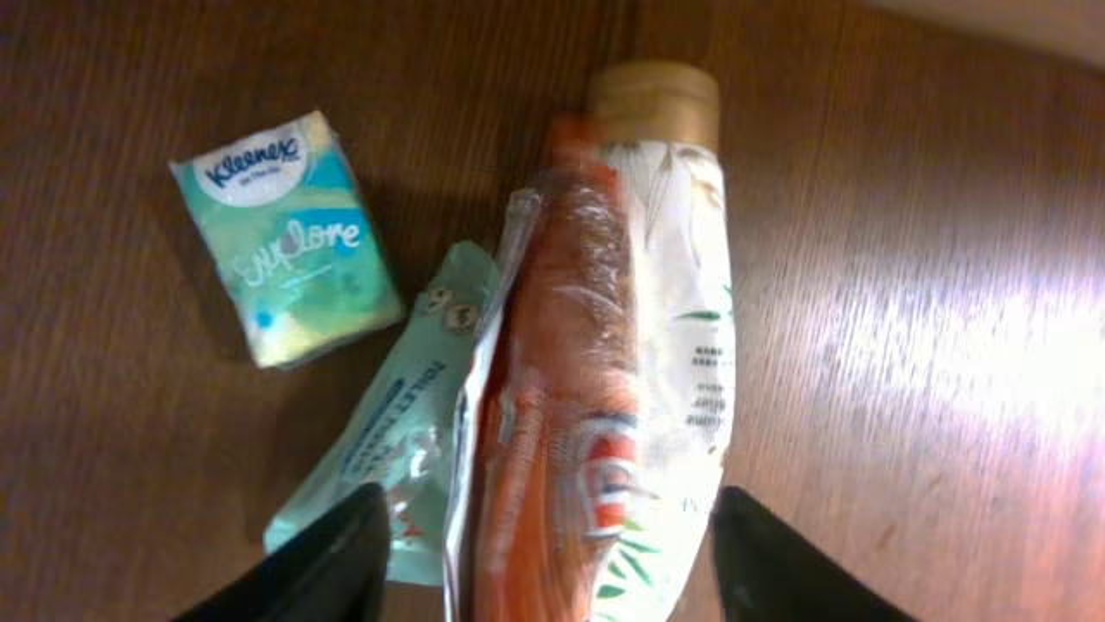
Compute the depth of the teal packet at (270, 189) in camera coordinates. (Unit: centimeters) 19.2 centimeters.
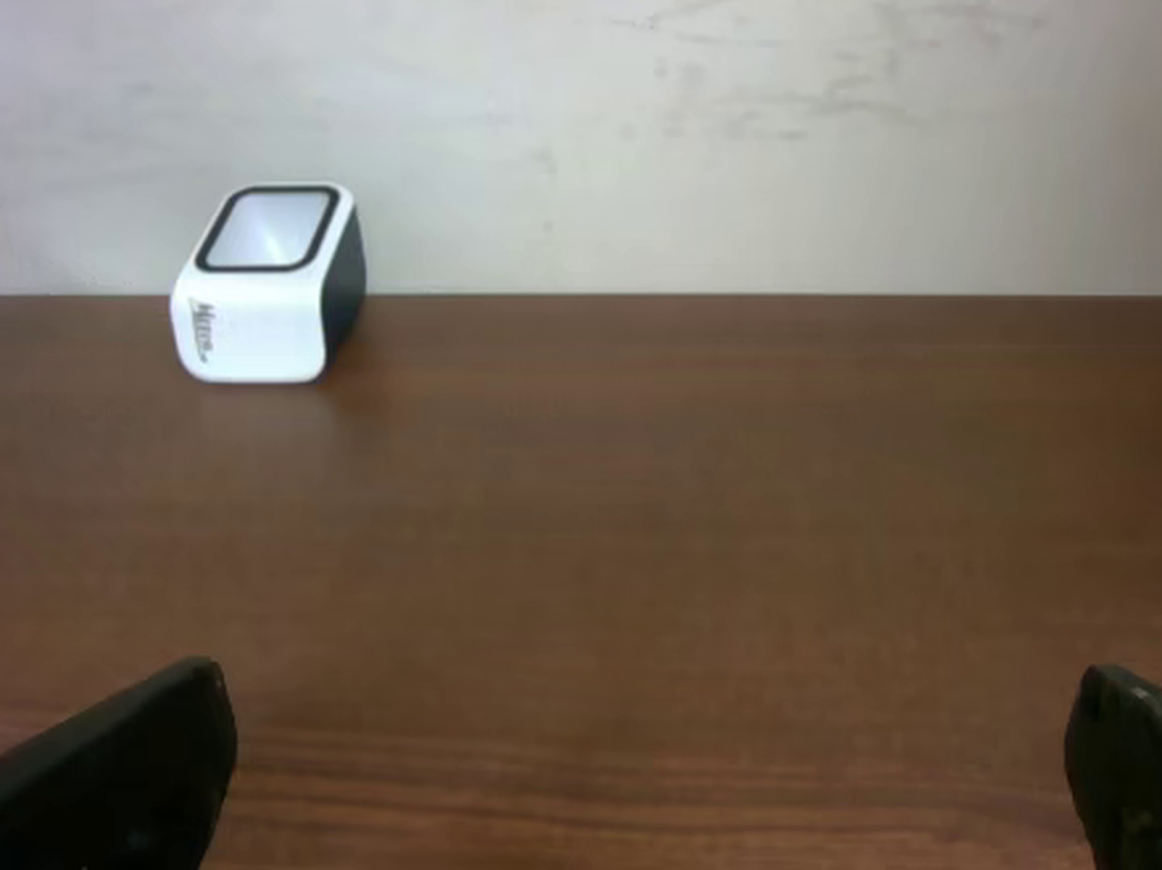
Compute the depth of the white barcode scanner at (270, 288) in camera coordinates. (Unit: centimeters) 49.4 centimeters.
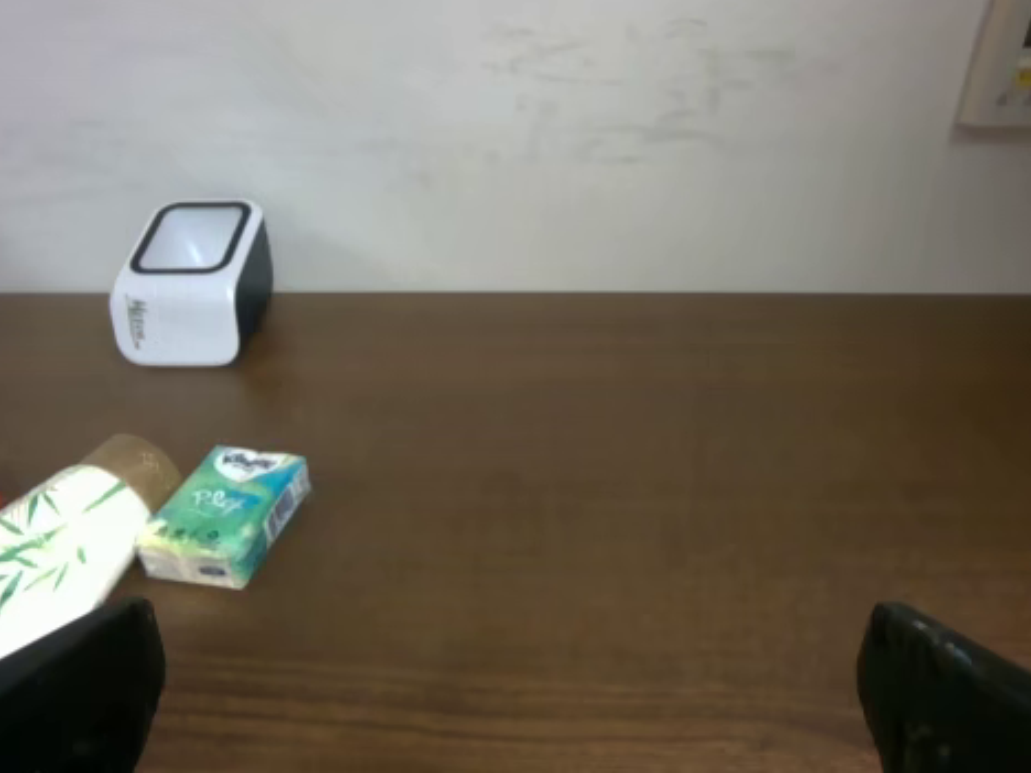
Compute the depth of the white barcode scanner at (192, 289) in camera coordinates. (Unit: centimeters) 49.4 centimeters.
